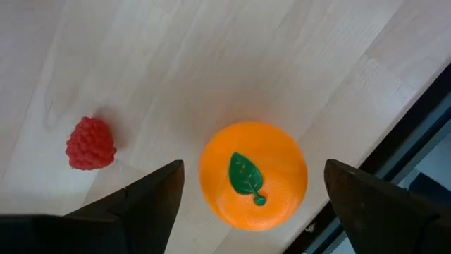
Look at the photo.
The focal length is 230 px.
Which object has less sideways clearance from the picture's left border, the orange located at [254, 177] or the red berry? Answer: the red berry
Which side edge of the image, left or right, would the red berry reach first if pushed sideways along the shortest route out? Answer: left
